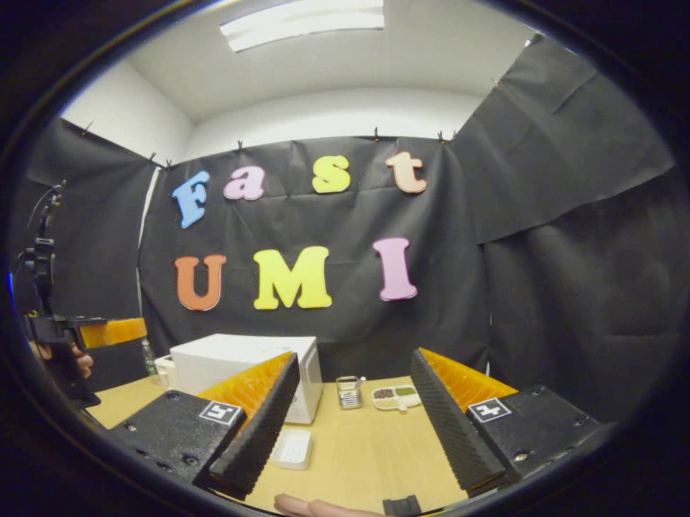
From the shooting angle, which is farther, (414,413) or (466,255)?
(466,255)

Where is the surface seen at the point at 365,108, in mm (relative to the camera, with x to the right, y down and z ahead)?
(168, -1407, 1517)

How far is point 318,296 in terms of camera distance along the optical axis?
96.4cm

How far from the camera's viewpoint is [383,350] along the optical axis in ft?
2.971

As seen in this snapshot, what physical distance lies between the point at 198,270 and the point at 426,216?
1.133 m

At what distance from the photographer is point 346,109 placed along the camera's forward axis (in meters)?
1.521

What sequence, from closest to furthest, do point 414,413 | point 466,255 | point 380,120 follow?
point 414,413, point 466,255, point 380,120

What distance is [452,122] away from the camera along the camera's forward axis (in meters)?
1.447

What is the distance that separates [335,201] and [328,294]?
0.481 m

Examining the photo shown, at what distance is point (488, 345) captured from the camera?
0.860 meters

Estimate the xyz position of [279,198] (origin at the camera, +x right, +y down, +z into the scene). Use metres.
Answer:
(-0.318, -0.331, 1.052)

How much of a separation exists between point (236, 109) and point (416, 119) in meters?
1.720

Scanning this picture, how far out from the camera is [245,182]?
1.066 m

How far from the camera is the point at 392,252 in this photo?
3.217ft

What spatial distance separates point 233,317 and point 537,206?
4.443ft

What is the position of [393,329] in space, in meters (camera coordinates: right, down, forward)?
(0.207, 0.341, 0.924)

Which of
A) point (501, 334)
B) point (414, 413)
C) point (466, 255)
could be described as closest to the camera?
point (414, 413)

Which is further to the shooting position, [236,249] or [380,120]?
[380,120]

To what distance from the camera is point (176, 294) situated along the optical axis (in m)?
0.943

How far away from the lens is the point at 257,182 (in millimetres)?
1065

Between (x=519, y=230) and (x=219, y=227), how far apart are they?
52.68 inches

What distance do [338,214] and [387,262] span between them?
328 millimetres

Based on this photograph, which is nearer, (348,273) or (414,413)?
(414,413)
